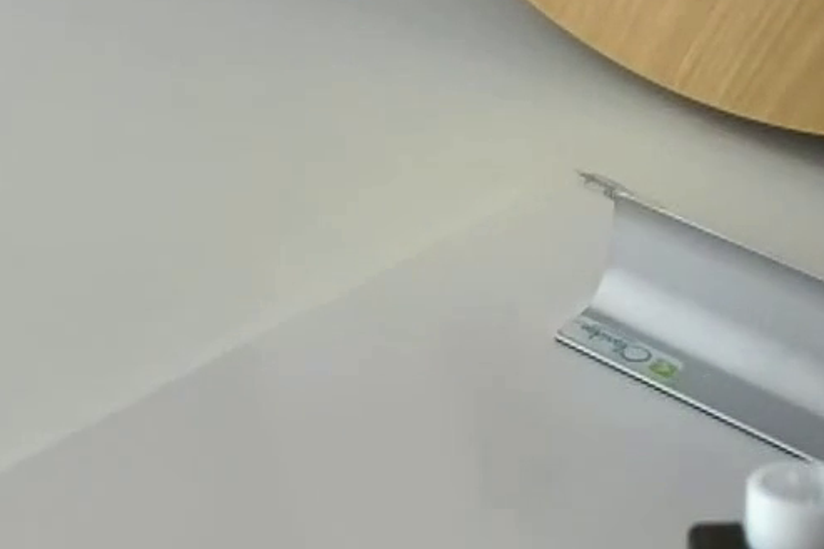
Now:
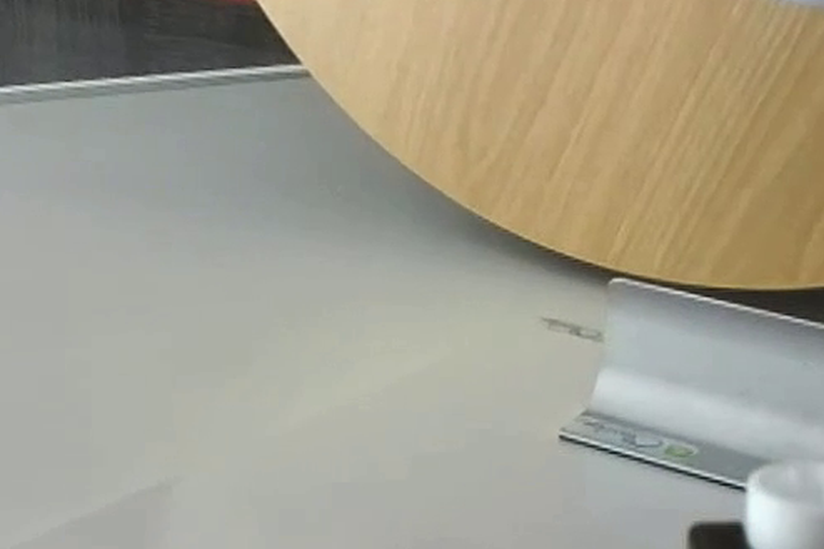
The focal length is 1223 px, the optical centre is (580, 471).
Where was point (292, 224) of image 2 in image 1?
[368, 4]
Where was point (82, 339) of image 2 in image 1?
[140, 164]
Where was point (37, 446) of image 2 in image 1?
[82, 305]
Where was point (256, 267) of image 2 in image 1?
[321, 67]
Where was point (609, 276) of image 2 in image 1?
[677, 94]
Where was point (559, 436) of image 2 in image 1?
[555, 338]
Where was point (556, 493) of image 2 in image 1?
[535, 409]
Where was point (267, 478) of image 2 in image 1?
[271, 377]
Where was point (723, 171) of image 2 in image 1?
[795, 5]
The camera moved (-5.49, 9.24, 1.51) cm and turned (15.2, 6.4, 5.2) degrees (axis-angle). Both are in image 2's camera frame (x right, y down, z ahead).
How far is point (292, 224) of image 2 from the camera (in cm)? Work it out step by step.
Match in image 1: (368, 4)
Lens distortion: small
Corrected for the turn = (368, 4) rotated by (-15.2, -6.4, -5.2) degrees = (215, 367)
Parallax in y = 367 - 224 = 143 px
Pixels from centre = 367 - 471 = -104 px
Depth = (focal length * move down - pixels from centre * move ahead) / parallax = (1223 * 9.24 - (-104) * 1.51) / 143 = (11300.52 - (-157.04)) / 143 = 11457.56 / 143 = 80.1 cm
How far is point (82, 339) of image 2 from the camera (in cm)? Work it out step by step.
Match in image 1: (140, 164)
Lens distortion: small
Corrected for the turn = (140, 164) rotated by (-15.2, -6.4, -5.2) degrees = (-20, 536)
Parallax in y = 536 - 339 = 197 px
Pixels from centre = 536 - 471 = 65 px
Depth = (focal length * move down - pixels from centre * move ahead) / parallax = (1223 * 9.24 - 65 * 1.51) / 197 = (11300.52 - 98.15) / 197 = 11202.37 / 197 = 56.9 cm
